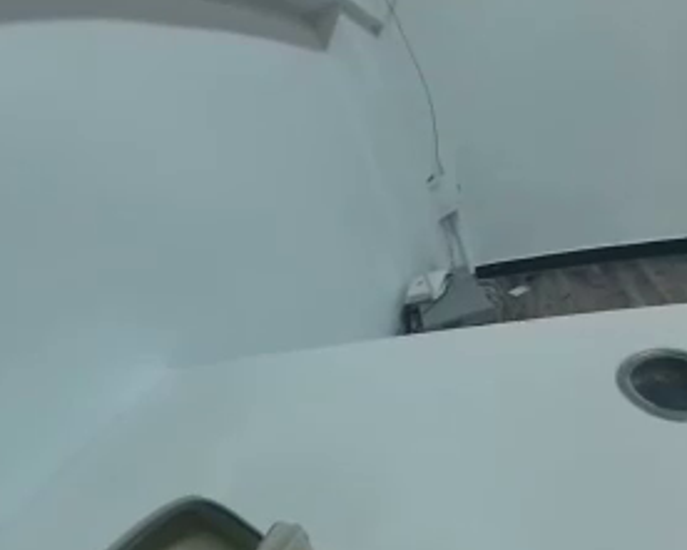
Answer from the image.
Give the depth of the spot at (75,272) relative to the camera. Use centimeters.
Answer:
39.2 centimeters
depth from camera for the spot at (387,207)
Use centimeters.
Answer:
158.4 centimeters
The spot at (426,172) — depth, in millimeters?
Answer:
2081 millimeters
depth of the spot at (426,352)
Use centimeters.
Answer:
33.4 centimeters
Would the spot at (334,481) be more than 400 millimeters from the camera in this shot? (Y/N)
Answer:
N
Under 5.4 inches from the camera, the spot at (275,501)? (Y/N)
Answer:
N
